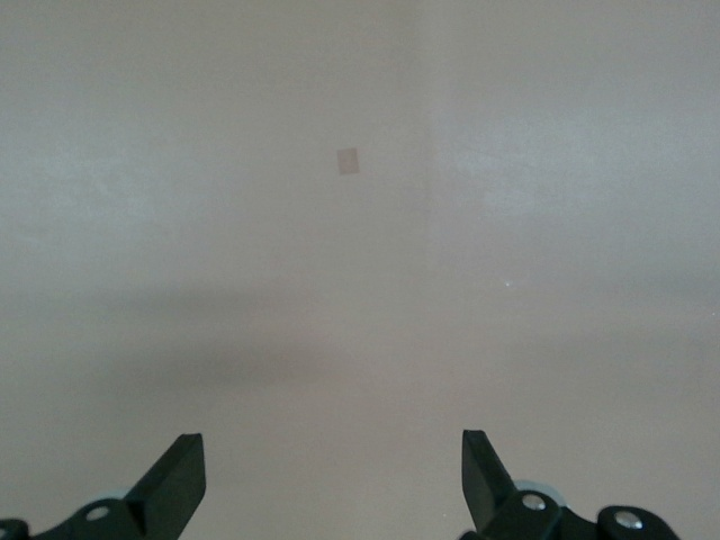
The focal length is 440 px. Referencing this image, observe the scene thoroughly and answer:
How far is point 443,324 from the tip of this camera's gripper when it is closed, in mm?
393

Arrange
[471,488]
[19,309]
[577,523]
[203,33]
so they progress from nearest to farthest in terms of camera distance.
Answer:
[577,523], [471,488], [203,33], [19,309]

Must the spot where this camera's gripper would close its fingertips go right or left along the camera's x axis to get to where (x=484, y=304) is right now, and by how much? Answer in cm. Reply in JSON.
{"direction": "right", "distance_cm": 16.0}

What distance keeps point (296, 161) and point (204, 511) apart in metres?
0.466

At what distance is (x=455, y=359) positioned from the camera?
1.795ft

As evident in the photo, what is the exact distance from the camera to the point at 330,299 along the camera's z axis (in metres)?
0.535

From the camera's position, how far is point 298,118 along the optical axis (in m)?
0.508

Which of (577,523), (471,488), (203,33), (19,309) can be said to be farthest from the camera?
(19,309)

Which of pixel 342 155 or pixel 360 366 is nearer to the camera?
pixel 342 155

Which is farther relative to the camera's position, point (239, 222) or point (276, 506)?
point (276, 506)

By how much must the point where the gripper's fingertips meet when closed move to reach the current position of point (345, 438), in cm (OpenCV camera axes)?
(-1.2, 14.7, 39.4)

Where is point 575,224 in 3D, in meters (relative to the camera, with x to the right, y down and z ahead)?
(0.258, -0.061, 0.527)

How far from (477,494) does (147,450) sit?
1.810 ft

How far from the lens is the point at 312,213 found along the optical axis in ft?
1.713

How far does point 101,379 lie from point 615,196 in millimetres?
674

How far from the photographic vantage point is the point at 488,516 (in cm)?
11.9

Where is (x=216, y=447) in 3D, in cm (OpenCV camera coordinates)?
(-18.9, 22.2, 55.8)

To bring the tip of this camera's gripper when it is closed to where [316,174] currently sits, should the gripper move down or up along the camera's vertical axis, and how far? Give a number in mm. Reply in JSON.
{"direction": "up", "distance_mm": 181}

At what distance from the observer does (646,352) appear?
54.9cm

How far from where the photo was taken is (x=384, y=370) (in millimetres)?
548

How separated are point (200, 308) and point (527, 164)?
16.98 inches

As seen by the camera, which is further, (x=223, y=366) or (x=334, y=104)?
(x=223, y=366)

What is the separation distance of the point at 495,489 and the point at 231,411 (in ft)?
1.630

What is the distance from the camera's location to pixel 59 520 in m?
0.565

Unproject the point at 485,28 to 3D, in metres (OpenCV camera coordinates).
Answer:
(0.140, -0.283, 0.497)

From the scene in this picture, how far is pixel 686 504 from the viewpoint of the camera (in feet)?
1.889

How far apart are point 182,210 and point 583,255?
48.9 centimetres
